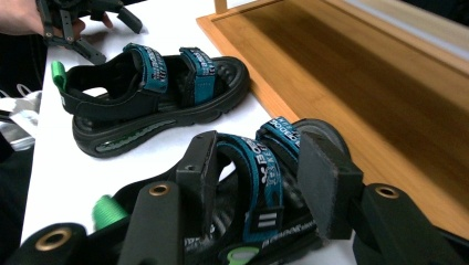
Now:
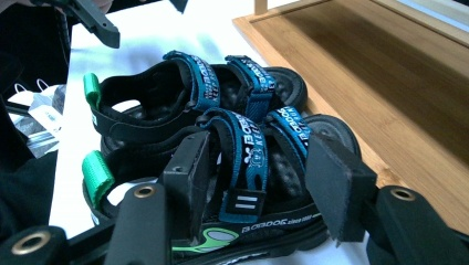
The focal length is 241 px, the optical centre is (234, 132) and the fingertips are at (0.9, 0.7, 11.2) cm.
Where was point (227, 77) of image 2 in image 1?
[182, 67]
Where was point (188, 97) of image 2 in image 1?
[140, 79]
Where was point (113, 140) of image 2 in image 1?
[82, 120]
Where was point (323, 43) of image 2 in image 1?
[273, 36]
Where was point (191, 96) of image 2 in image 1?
[143, 78]
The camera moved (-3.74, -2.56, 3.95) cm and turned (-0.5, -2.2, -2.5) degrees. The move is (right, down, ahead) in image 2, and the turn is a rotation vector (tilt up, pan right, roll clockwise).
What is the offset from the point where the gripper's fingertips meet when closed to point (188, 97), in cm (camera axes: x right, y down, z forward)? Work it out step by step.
Same point in image 1: (140, 79)
Lens distortion: small
With the camera's turn undone = (140, 79) rotated by (0.5, 2.2, 2.5) degrees = (153, 74)
Shift in x = 153 - 188 = -35 px
Pixels from centre = 153 - 234 = -81 px
Depth = (focal length * move right - pixels from centre * move ahead) / shift = (241 * (-3.74) - (-81) * 3.95) / (-35) = (-901.34 - (-319.95)) / (-35) = -581.39 / (-35) = 16.6 cm
Right of the camera = (x - centre x) * depth / focal length = (188 - 234) * 16.6 / 241 = -3.2 cm
Down from the camera = (y - centre y) * depth / focal length = (97 - 132) * 16.6 / 241 = -2.4 cm
Offset = (right, down, depth) - fingertips = (-3.2, -2.4, 16.6) - (0.9, 0.7, 11.2) = (-4.1, -3.1, 5.4) cm
Between the fingers? no
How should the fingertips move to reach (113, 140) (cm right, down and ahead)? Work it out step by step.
Same point in image 1: (82, 120)
Lens distortion: small
With the camera's turn undone = (82, 120) rotated by (0.5, 2.2, 2.5) degrees = (95, 112)
Shift in y = 112 - 140 = -28 px
Pixels from centre = 112 - 132 = -20 px
Depth = (focal length * move down - pixels from centre * move ahead) / shift = (241 * (-2.56) - (-20) * 3.95) / (-28) = (-616.96 - (-79)) / (-28) = -537.96 / (-28) = 19.2 cm
Right of the camera = (x - centre x) * depth / focal length = (113 - 234) * 19.2 / 241 = -9.6 cm
Down from the camera = (y - centre y) * depth / focal length = (140 - 132) * 19.2 / 241 = 0.6 cm
Offset = (right, down, depth) - fingertips = (-9.6, 0.6, 19.2) - (0.9, 0.7, 11.2) = (-10.5, -0.1, 8.0) cm
Between the fingers? no
